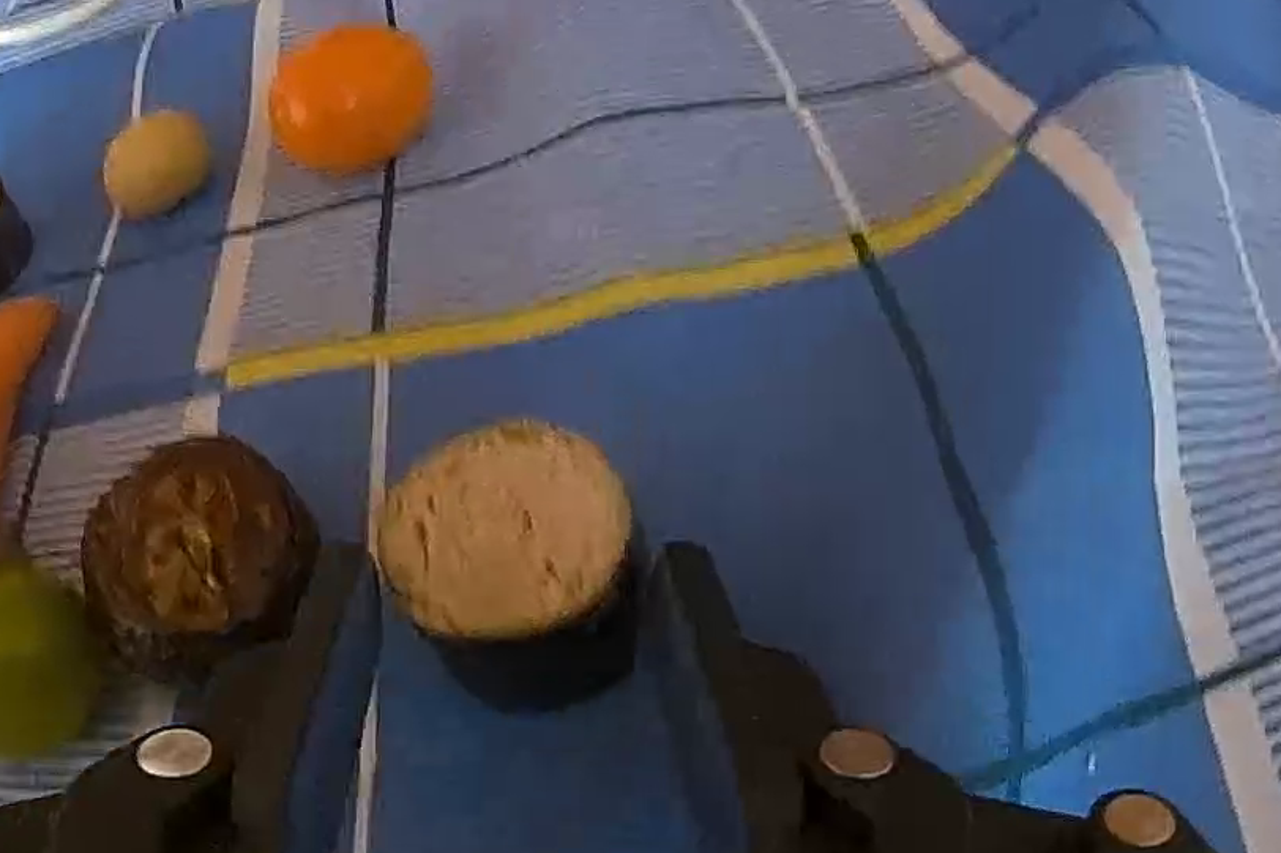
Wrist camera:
> Treated as a south-up map, would the brown wrinkled fruit @ [199, 558] lie to the south of the small orange @ [354, 96]?
(A) yes
(B) no
B
> For a vector drawn from the green fruit @ [7, 656] to the small orange @ [354, 96] in image coordinates, does its horizontal component point right or left?
(A) left
(B) right
B
> Discarding the one that sits higher in the picture, which of the green fruit @ [7, 656] or the small tan fruit @ [156, 164] is kept?
(A) the green fruit
(B) the small tan fruit
A
> If this photo were flipped horizontally, left to right, would the small tan fruit @ [156, 164] be on the right or left side of the small orange @ [354, 96]?
(A) right
(B) left
A
